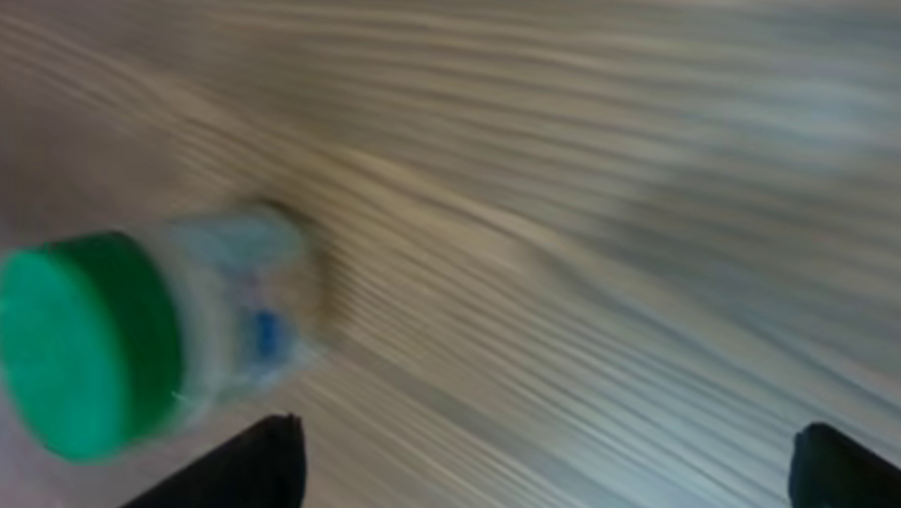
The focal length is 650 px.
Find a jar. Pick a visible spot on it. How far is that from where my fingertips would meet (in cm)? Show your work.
Where the fingertips would meet: pixel (548, 454), depth ~ 9.5 cm
Jar: pixel (158, 317), depth ~ 18.7 cm
Ahead = object depth - fingertip depth = 18.7 - 9.5 = 9.2 cm
Right of the fingertips ~ -11.4 cm
Down from the fingertips ~ -0.5 cm
Straight-line distance = sqrt(ahead**2 + right**2 + down**2) = sqrt(9.2**2 + (-11.4)**2 + (-0.5)**2) = 14.7 cm
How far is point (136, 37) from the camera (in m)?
0.277
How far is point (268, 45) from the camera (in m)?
0.241
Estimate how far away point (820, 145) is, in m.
0.160
